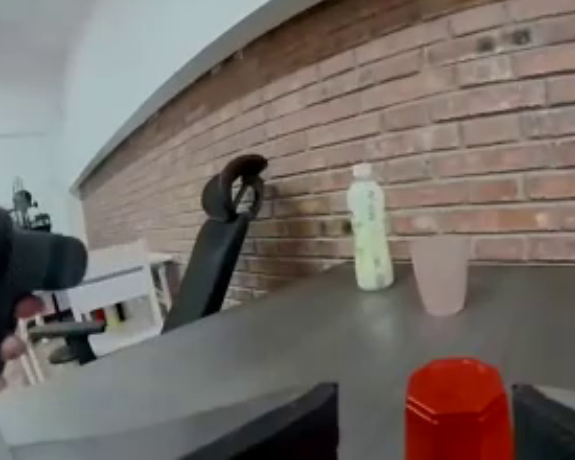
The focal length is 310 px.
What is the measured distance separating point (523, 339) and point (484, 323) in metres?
0.063

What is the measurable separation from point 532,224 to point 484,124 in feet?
0.724

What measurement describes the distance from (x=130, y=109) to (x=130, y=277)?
2.610ft

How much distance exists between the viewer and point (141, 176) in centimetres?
196.1

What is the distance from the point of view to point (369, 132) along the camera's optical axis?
71.3 centimetres

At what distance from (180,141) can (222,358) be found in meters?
1.275

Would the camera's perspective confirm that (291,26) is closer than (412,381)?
No

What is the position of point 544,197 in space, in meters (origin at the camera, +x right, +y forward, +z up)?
(0.450, 0.434, 0.062)

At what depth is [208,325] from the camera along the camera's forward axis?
522 mm

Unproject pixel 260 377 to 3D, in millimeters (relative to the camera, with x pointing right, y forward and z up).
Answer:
(-35, 328, -152)

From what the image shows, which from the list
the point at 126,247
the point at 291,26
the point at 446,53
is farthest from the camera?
the point at 126,247

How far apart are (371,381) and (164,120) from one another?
1.644 metres

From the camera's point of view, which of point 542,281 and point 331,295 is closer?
point 542,281

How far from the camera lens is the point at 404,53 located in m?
0.613

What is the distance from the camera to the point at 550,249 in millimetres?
434

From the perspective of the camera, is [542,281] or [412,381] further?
[542,281]

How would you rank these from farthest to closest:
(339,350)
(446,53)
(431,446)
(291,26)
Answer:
1. (291,26)
2. (446,53)
3. (339,350)
4. (431,446)

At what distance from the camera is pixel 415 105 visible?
2.010ft

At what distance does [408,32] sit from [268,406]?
74.9 cm

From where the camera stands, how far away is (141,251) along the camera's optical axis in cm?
151.1

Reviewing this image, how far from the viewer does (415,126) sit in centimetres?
62.0

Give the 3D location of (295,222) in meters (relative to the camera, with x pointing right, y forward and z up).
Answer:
(0.023, 0.952, 0.022)

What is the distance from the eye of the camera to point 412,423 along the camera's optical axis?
0.401 feet
